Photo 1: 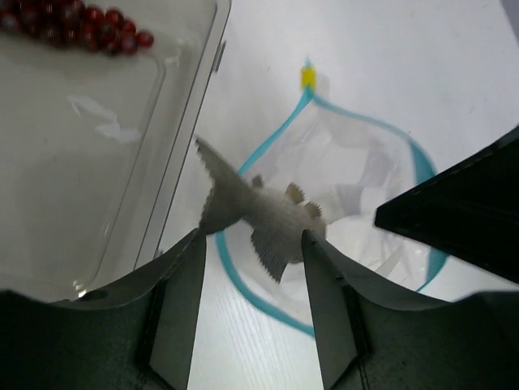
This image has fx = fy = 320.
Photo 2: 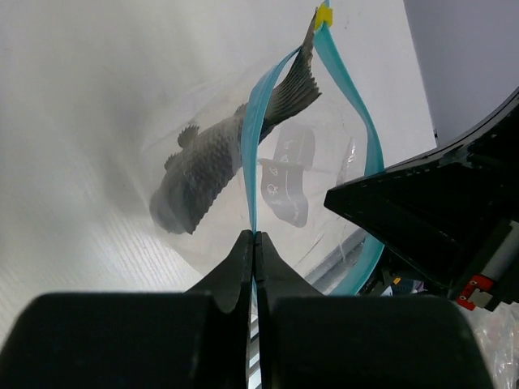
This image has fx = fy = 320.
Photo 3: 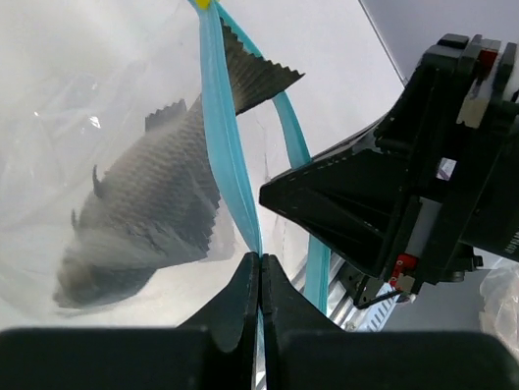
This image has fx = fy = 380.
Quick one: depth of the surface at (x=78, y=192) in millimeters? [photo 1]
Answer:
339
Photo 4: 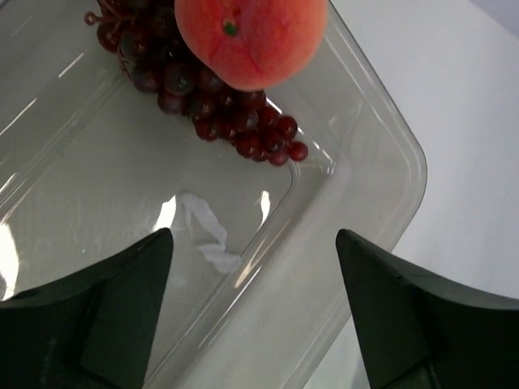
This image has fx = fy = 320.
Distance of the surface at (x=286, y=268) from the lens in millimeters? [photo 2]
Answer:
96
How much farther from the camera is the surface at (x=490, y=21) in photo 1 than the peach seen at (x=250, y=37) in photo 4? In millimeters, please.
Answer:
422
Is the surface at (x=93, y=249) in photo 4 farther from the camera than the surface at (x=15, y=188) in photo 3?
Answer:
No.
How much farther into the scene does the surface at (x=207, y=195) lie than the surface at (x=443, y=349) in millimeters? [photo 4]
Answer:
218
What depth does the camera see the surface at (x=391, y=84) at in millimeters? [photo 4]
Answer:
363
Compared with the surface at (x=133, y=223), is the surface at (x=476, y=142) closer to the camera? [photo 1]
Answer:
No.
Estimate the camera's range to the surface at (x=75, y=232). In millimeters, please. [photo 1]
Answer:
331
